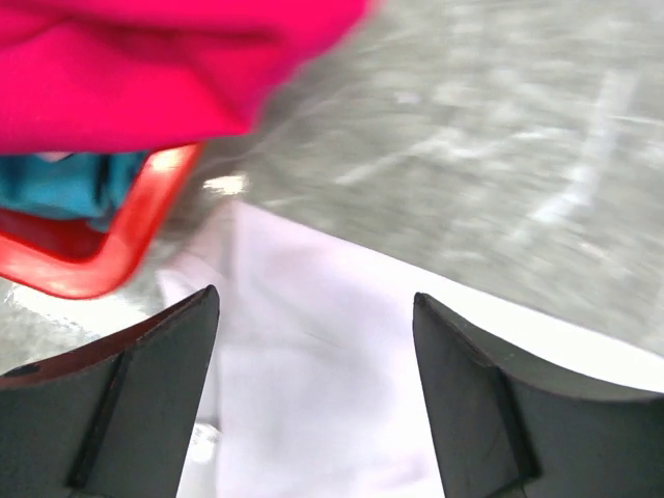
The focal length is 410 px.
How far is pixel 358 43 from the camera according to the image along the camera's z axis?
237 millimetres

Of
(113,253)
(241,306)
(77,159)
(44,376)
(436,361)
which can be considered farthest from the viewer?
(241,306)

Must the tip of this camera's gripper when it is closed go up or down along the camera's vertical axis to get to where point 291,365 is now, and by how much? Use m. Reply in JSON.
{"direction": "down", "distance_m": 0.050}

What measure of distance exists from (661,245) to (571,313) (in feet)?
0.328

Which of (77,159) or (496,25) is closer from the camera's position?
(77,159)

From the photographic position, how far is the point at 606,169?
29.5cm

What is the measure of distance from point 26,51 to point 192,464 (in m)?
0.212

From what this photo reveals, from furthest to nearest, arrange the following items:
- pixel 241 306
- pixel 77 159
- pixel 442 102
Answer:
pixel 442 102 → pixel 241 306 → pixel 77 159

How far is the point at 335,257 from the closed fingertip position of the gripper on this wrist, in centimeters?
9.5

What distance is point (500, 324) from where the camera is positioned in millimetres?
278

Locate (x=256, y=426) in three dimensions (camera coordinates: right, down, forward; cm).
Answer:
(-4.3, 10.3, 23.7)

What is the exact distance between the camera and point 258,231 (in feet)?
0.751

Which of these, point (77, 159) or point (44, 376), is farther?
point (77, 159)

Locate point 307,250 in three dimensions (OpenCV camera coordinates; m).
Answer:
(-0.013, -0.001, 0.237)

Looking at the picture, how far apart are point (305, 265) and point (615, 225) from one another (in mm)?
239

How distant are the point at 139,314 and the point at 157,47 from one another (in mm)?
141

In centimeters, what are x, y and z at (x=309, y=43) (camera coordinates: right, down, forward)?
(-0.6, -6.1, 11.7)

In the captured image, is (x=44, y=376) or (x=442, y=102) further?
(x=442, y=102)

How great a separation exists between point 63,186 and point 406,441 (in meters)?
0.240

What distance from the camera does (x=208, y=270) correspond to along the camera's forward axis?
0.223 meters

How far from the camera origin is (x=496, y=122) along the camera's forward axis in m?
0.267

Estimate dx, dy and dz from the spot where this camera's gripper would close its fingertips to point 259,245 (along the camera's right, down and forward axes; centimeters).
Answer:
(-3.4, -2.1, 8.0)

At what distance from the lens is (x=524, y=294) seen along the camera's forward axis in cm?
28.3

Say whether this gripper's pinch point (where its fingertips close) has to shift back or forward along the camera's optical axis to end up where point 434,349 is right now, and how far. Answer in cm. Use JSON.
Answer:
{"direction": "back", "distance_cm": 3.1}

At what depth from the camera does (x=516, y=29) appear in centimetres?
26.6

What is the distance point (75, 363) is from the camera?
7.9 centimetres

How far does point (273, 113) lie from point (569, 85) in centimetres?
21.0
